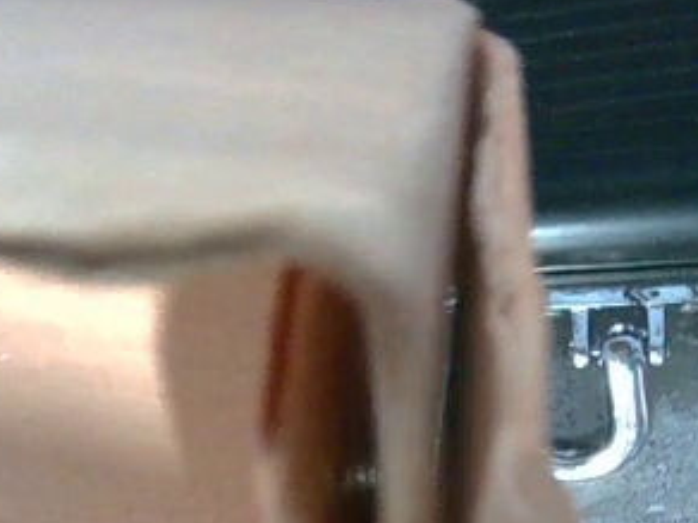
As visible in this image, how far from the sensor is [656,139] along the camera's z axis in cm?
16.3

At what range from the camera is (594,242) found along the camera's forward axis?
167 millimetres

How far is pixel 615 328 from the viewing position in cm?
18.8

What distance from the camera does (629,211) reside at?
0.162 m

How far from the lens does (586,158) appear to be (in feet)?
0.546

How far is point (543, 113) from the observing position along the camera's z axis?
0.172 meters

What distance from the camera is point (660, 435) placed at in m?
0.207
